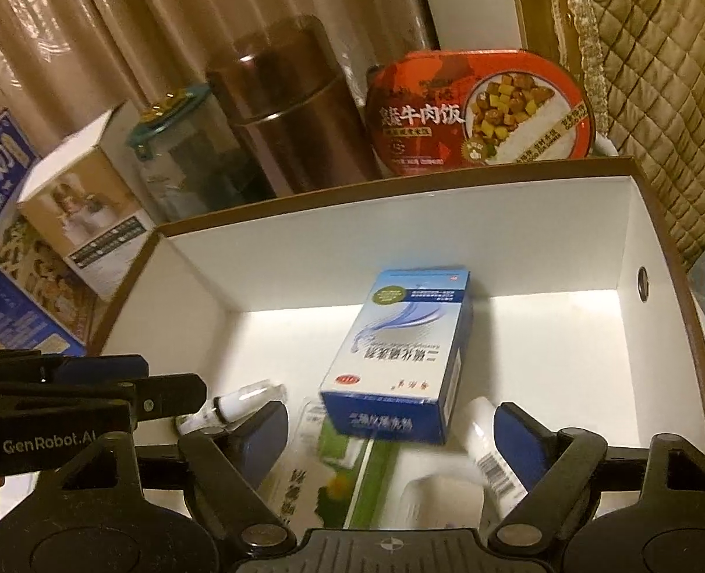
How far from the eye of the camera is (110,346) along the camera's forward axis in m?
0.273

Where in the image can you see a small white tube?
(244, 401)

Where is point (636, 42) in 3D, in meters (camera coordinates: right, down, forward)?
(0.281, -0.257, 0.322)

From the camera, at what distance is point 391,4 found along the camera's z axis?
108.0 centimetres

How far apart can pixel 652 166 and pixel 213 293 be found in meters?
0.480

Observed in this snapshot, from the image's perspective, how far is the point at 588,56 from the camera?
0.336 metres

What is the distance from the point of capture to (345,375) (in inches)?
8.96

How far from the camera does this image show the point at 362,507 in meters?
0.225

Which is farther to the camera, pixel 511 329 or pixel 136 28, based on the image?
pixel 136 28

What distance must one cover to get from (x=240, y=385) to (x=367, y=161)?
0.761 ft

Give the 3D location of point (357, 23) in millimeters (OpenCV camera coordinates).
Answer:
(-1, -763, 1096)

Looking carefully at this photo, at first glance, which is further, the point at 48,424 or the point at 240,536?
the point at 48,424

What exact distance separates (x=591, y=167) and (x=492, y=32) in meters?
0.423

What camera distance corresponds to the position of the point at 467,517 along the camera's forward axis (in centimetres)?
18.5

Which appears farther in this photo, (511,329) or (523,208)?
(511,329)

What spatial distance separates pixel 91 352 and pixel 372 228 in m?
0.210

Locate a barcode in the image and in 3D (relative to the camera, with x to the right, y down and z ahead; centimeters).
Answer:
(502, 483), at (7.9, 10.6, 20.6)

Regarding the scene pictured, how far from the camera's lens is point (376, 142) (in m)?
0.410

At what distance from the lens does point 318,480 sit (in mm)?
237
